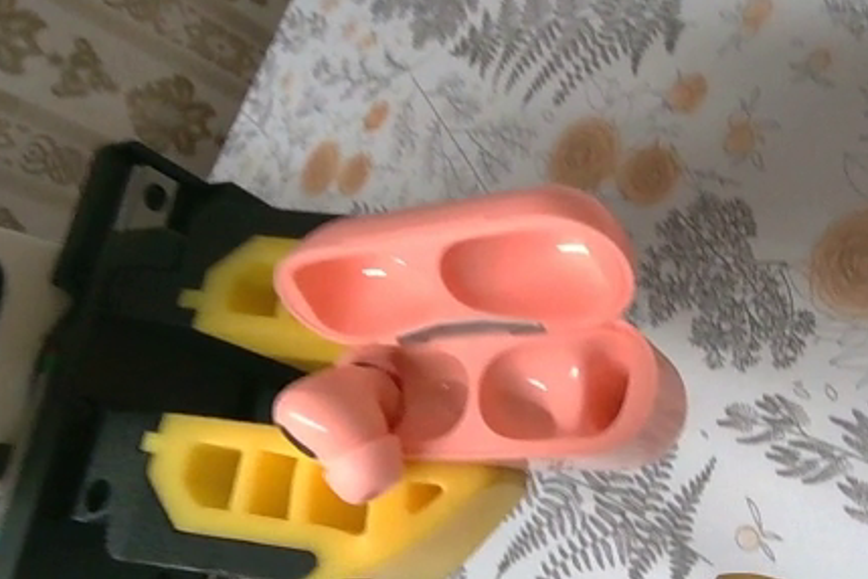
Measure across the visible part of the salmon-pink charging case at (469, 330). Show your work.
Physical size ≈ 4.0 cm
Edges: (453, 204), (487, 461)
Apparent size = √((487 − 453)² + (461 − 204)²) = 259 px
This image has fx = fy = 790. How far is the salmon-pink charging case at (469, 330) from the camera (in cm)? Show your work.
Depth = focal length × physical size ÷ apparent size = 790 × 4.0 ÷ 259 = 12.2 cm
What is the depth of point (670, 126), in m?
0.347
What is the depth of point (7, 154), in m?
0.582
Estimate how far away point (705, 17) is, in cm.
35.2
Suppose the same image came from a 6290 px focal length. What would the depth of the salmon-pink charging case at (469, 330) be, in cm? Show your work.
Depth = focal length × physical size ÷ apparent size = 6290 × 4.0 ÷ 259 = 97.1 cm
